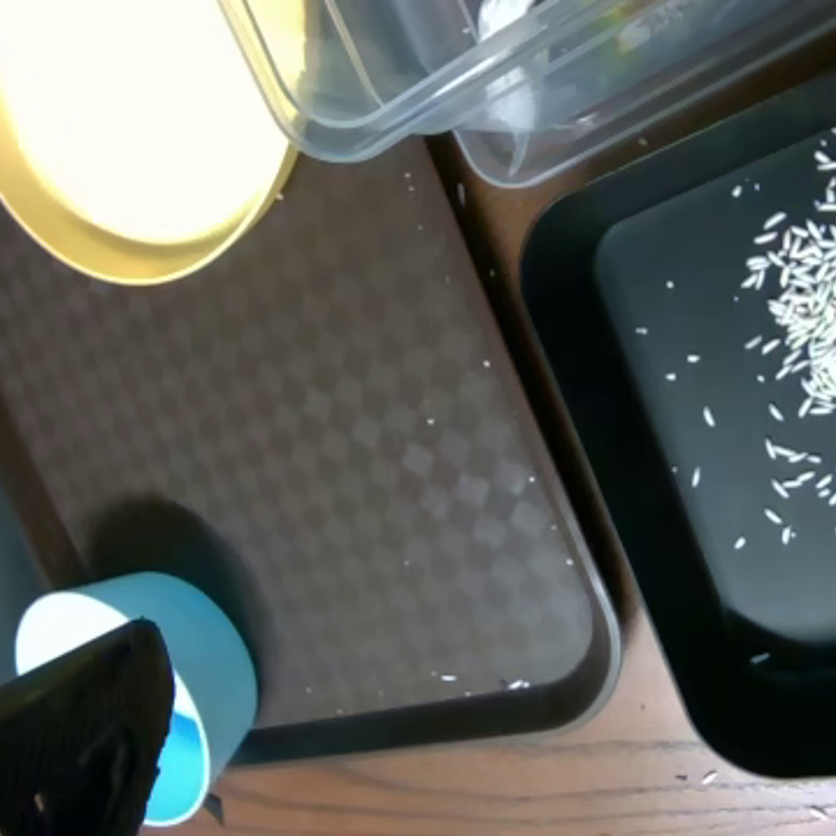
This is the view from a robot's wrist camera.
The cup at pixel [70, 616] is located 31.8 cm from the end effector's fingertips.
Lining the jaws up with the black tray at pixel [800, 716] requires a translation of 8.8 cm right and 12.2 cm down.
The camera is separated from the black tray at pixel [800, 716] by 24.8 cm.
